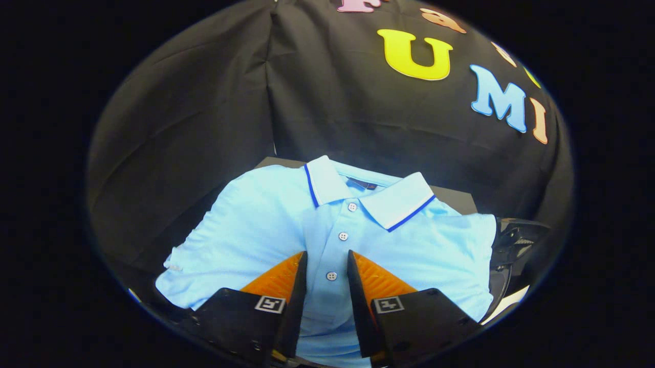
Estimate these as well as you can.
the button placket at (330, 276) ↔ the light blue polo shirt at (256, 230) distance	10 cm
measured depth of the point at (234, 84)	41 cm
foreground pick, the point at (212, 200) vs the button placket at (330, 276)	the button placket at (330, 276)
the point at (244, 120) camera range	54 cm
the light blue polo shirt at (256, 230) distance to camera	17 cm
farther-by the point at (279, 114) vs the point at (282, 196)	42 cm
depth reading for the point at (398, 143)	68 cm
